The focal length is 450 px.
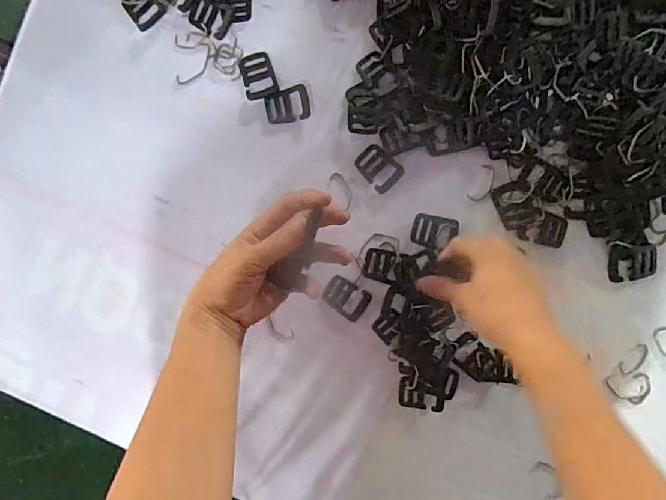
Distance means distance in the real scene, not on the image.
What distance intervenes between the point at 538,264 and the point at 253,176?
288 millimetres

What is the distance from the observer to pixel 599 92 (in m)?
0.406

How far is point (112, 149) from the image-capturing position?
44.3cm

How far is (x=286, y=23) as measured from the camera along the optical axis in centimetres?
43.6

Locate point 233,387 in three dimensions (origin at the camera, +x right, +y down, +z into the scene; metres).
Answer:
(-0.075, 0.104, 0.342)

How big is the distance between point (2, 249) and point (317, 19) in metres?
0.380

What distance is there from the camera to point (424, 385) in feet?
1.441

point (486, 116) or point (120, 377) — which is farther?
point (120, 377)

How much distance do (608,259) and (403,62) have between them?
0.877ft

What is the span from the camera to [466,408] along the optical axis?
1.446 feet

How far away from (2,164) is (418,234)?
1.340ft

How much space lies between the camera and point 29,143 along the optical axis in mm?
440

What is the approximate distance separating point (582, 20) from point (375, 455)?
1.471ft

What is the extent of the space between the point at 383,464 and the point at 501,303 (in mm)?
225

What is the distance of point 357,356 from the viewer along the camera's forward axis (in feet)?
1.473

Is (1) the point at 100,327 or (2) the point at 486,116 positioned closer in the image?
(2) the point at 486,116

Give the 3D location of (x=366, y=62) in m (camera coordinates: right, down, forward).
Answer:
(0.032, -0.177, 0.429)

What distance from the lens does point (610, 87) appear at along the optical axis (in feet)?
1.322

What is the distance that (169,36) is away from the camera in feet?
1.451

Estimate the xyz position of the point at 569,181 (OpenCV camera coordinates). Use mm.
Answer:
(219, -64, 422)
